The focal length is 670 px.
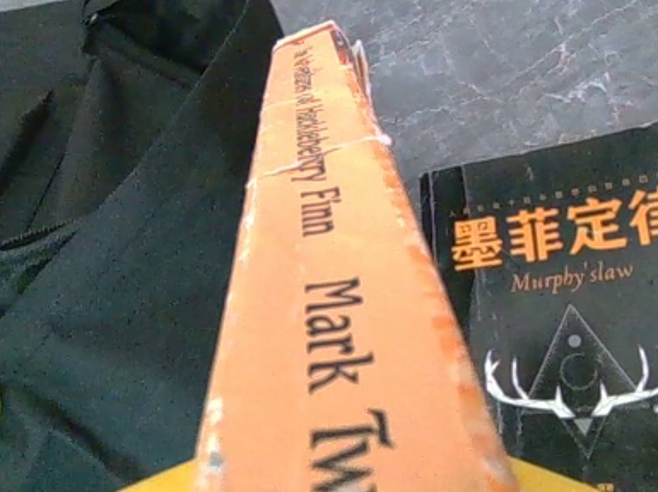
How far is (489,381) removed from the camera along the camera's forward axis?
12.74 inches

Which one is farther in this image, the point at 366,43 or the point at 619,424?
the point at 366,43

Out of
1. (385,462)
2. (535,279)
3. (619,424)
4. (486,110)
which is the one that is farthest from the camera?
(486,110)

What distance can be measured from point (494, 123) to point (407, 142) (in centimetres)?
5.4

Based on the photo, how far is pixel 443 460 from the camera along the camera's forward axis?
0.058 meters

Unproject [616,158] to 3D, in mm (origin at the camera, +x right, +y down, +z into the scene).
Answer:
(143, -44, 323)

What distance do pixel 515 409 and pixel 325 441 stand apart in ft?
0.899

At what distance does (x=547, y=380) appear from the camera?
31.1 cm

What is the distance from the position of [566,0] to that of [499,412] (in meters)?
0.239

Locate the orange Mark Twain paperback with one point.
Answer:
(334,330)

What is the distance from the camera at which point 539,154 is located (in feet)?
1.127

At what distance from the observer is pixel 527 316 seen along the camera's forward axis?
32.4 centimetres

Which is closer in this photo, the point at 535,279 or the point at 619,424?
the point at 619,424

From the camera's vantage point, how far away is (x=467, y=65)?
39.7cm

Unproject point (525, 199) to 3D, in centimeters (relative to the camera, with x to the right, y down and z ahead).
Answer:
(10.2, -2.4, 34.1)

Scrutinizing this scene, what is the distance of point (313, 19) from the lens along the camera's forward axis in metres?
0.464

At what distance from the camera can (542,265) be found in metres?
0.327

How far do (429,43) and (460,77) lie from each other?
0.035m
